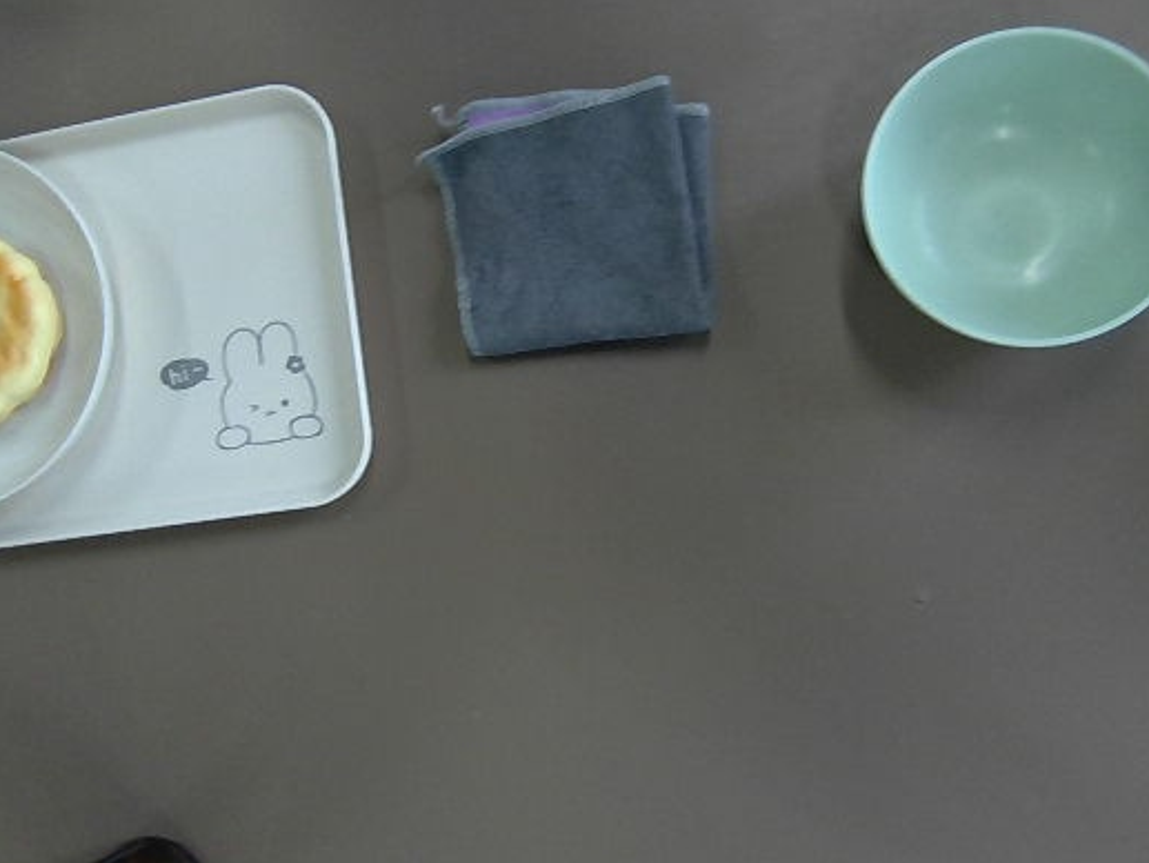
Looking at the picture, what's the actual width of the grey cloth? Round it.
roughly 13 centimetres
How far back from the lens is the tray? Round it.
roughly 54 centimetres
